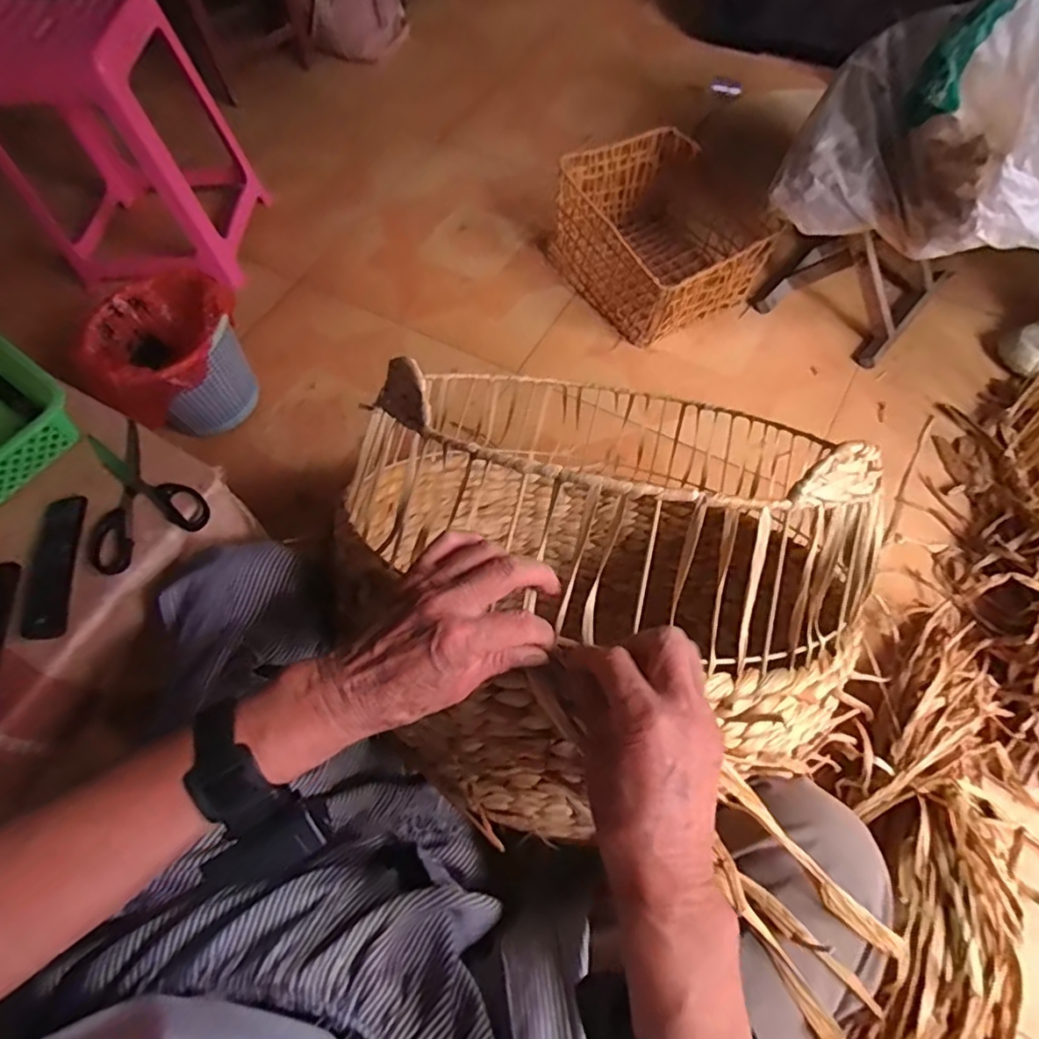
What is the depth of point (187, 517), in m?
0.615
